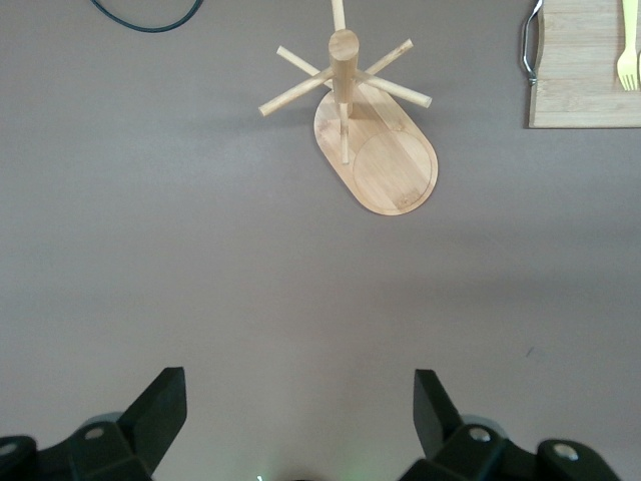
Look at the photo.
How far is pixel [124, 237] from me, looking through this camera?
approximately 63.9 cm
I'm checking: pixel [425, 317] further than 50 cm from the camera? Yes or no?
yes
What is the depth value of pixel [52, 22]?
approximately 59.2 cm
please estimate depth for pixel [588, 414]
approximately 65.2 cm
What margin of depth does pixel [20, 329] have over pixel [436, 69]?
approximately 9.3 cm
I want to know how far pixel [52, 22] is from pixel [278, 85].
approximately 36.1 cm
